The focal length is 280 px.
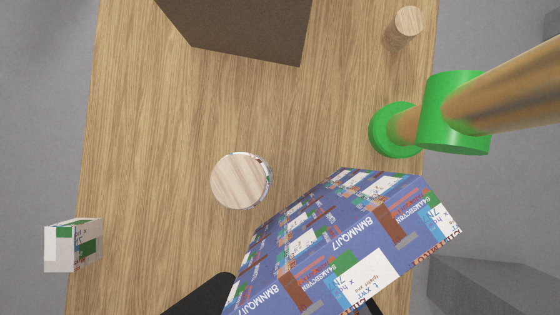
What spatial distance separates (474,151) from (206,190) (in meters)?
0.40

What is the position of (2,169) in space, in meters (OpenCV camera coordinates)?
(-1.428, 0.063, 1.435)

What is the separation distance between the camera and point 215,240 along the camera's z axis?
500 millimetres

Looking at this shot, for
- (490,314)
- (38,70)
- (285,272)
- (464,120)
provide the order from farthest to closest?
(38,70) → (490,314) → (464,120) → (285,272)

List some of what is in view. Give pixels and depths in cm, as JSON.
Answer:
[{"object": "cylinder", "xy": [402, 28], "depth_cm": 43.7}, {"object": "box", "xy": [72, 244], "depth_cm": 43.3}, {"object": "jar", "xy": [240, 180], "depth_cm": 35.7}]

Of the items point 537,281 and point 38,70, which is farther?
point 38,70

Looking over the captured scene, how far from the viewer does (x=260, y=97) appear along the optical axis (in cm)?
50.2

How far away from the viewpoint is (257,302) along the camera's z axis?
21.0 centimetres

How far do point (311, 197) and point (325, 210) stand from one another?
0.414 feet

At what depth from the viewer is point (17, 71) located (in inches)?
56.69

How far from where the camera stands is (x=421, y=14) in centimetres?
43.7

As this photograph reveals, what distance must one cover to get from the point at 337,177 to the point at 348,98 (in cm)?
15.9

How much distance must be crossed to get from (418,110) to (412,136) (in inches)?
1.55

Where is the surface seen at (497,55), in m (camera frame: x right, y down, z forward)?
(1.102, -0.518, 1.413)

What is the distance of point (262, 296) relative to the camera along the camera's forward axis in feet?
0.69

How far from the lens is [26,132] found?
56.52 inches

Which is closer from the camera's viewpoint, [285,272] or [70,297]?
[285,272]

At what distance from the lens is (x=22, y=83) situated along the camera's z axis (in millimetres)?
1439
